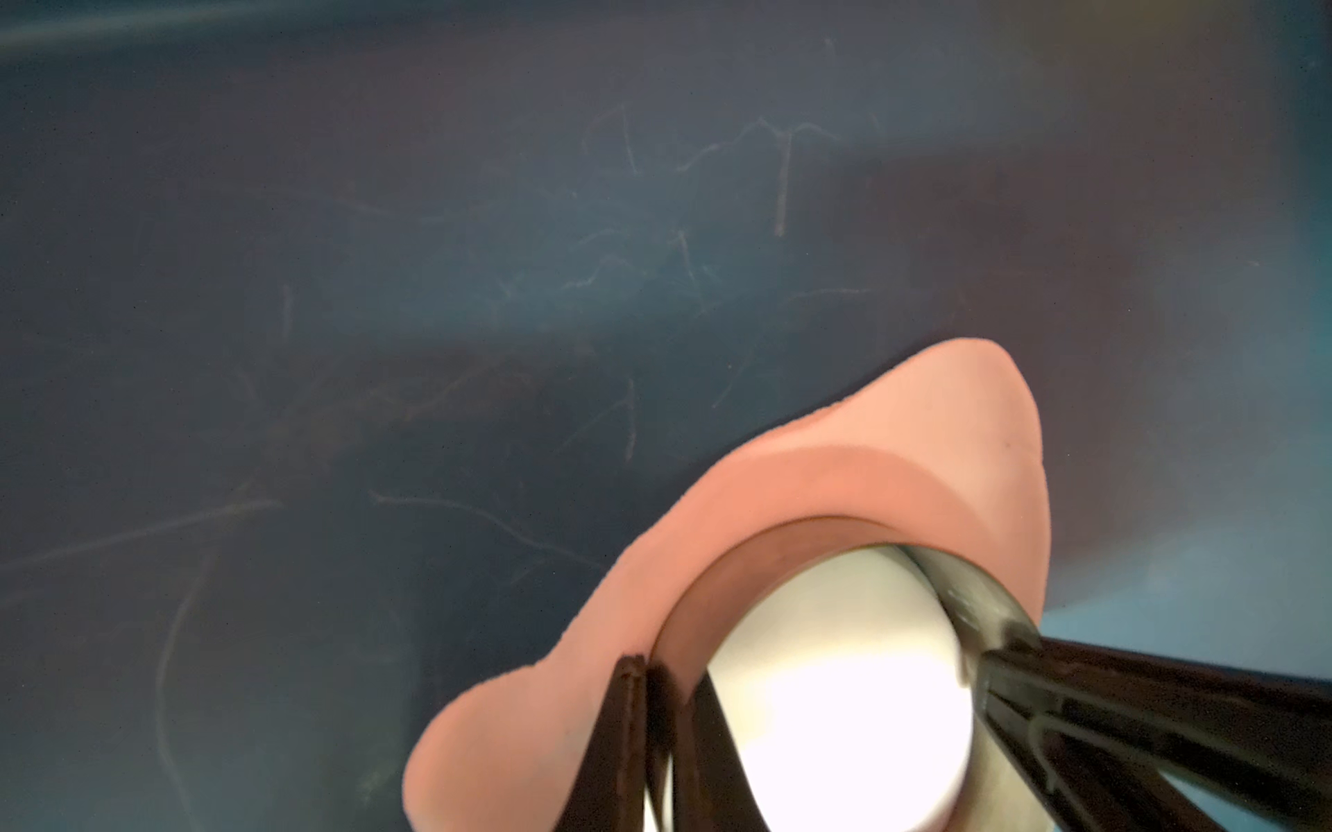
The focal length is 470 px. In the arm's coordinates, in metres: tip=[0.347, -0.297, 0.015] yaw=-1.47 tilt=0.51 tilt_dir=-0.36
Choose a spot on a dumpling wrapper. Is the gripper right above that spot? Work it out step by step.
Dumpling wrapper: pixel (918, 457)
Where the gripper would land: (661, 676)
Offset right in the image ≈ 0.060 m
Offset up in the image ≈ 0.041 m
Image right, in the arm's axes = (cos(yaw), sin(yaw)) = (cos(-1.47), sin(-1.47)) = (0.101, -0.995)
Image up, in the arm's axes = (-sin(yaw), cos(yaw)) = (0.995, 0.101)
Move = offset right × image right + offset up × image up = 0.060 × (0.101, -0.995) + 0.041 × (0.995, 0.101) = (0.047, -0.056) m
Goal = tip + move = (0.347, -0.297) + (0.047, -0.056) = (0.394, -0.353) m
Length of the move = √(0.047² + (-0.056)²) = 0.073 m
Lined up (within 0.02 m)? 0.073 ≥ 0.02, so no
